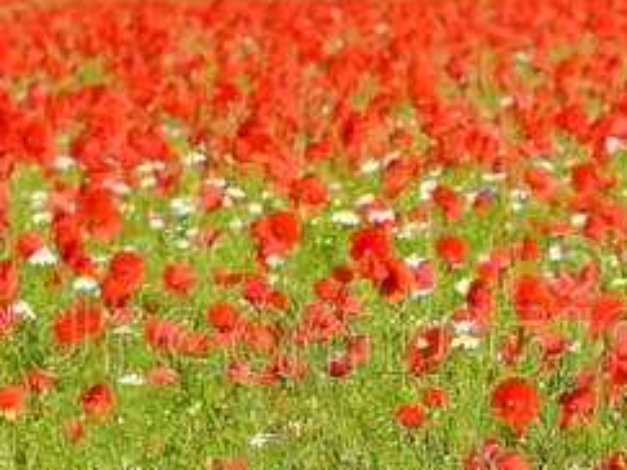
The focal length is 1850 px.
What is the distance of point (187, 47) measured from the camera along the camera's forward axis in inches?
570

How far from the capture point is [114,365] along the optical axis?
6.81 metres

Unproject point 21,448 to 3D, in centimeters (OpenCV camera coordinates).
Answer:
(-97, 71, 618)

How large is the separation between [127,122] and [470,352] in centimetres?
448

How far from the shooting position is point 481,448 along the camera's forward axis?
18.4 feet

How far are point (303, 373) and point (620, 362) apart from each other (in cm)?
125

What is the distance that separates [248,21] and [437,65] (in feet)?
11.1

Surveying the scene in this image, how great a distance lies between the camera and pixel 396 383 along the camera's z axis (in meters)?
6.25

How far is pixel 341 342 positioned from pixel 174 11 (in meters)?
10.4

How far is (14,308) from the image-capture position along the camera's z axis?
22.6 ft

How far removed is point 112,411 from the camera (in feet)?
20.7

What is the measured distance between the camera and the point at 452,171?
9.60m

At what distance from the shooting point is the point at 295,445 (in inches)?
231

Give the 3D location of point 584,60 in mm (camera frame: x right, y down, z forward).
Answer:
(1830, -1175, 12473)

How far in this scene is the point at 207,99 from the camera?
38.4 ft

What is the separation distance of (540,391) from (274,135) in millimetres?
4107

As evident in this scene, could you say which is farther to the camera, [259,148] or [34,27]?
[34,27]

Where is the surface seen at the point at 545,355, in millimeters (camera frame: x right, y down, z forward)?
(793, 409, 6280)

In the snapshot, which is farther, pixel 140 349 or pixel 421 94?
pixel 421 94

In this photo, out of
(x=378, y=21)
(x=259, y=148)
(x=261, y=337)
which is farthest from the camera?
(x=378, y=21)

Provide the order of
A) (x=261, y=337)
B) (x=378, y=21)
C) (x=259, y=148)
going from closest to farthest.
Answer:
1. (x=261, y=337)
2. (x=259, y=148)
3. (x=378, y=21)

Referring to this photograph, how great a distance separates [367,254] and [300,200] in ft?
7.15
